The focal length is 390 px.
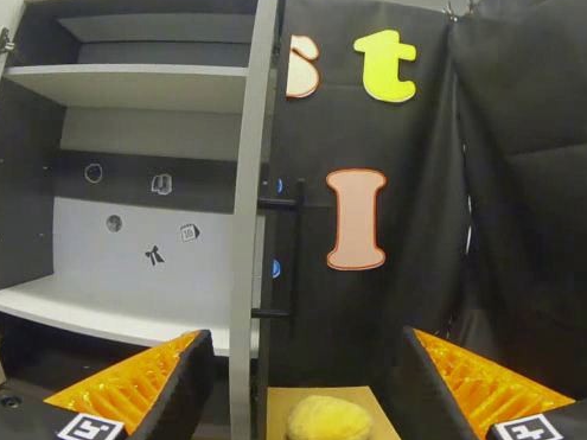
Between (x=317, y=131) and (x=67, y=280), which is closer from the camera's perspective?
(x=67, y=280)

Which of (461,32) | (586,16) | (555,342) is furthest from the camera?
(461,32)

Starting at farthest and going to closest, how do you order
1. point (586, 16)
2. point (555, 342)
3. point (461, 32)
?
point (461, 32) > point (555, 342) > point (586, 16)

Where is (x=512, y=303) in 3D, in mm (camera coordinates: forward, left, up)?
(606, -399, -186)

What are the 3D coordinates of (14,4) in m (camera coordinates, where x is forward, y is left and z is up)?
(0.339, 0.401, 0.321)

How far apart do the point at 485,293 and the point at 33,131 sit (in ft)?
2.91

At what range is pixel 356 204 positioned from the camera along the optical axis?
79.1 centimetres

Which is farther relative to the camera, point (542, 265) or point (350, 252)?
point (350, 252)

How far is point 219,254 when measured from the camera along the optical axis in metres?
0.58

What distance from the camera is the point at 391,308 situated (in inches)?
31.36

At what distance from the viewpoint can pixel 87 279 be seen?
0.56 m

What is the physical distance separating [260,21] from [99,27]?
17.12 inches

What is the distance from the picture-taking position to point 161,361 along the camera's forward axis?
0.403 ft

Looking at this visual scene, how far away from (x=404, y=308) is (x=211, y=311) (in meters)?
0.43

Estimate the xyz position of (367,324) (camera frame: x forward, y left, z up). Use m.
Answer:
(0.788, -0.156, -0.260)

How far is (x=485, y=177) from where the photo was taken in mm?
698

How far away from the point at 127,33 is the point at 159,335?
1.680 feet

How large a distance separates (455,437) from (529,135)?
618mm

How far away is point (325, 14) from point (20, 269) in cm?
90.3

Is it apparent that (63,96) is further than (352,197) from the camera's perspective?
No

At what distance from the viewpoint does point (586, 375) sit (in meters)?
0.40

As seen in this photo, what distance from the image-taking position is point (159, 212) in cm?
57.1

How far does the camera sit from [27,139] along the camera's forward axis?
45.0 cm
